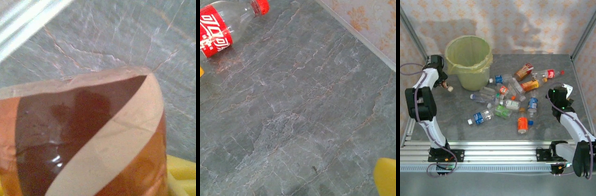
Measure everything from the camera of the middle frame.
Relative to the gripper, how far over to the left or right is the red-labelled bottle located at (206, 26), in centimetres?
10.3 centimetres left or so.

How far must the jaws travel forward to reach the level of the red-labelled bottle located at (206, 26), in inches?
7.6 inches in the pointing direction.

